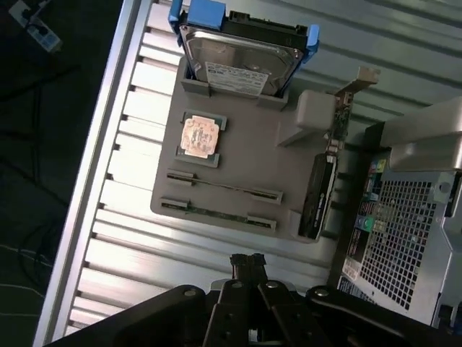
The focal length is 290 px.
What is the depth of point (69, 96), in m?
1.165
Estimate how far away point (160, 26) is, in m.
0.366
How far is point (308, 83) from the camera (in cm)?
36.5
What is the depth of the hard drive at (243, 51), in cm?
24.4
